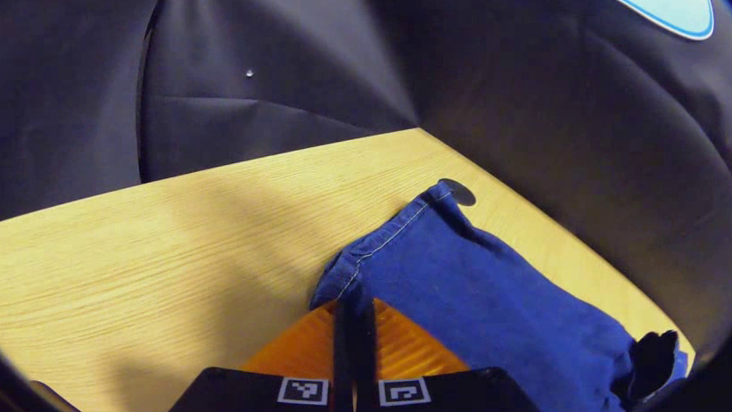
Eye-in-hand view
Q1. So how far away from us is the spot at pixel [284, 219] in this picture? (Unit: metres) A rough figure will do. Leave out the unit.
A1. 0.20

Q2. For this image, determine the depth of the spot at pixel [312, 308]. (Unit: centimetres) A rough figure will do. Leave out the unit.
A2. 15

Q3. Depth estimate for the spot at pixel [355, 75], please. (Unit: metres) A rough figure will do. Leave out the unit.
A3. 0.38

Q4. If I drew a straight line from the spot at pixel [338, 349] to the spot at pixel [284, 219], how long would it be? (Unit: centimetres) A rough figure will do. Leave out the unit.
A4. 12

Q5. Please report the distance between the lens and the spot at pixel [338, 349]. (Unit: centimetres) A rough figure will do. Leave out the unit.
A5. 10

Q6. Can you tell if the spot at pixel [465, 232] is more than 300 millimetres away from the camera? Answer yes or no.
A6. no

